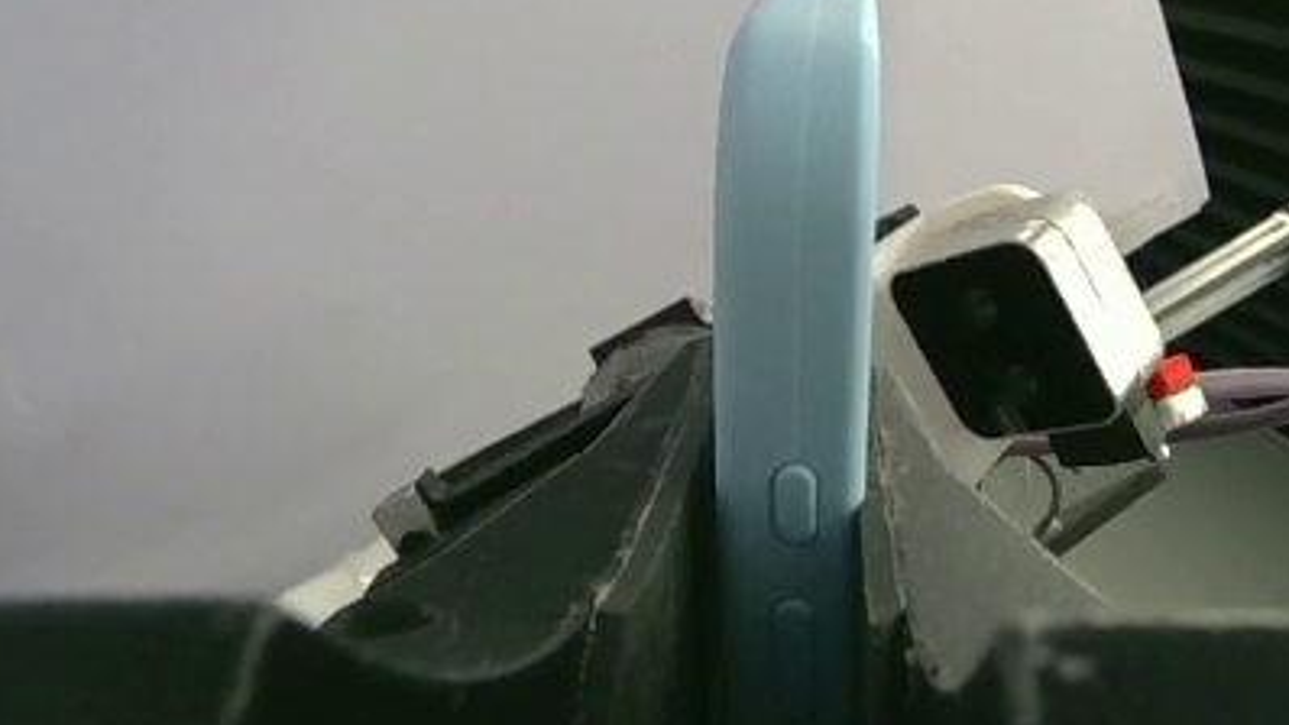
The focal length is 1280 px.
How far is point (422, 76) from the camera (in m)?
0.772
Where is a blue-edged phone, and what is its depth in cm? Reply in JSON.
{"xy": [795, 186], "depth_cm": 9.6}
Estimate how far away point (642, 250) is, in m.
0.866
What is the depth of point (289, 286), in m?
0.771
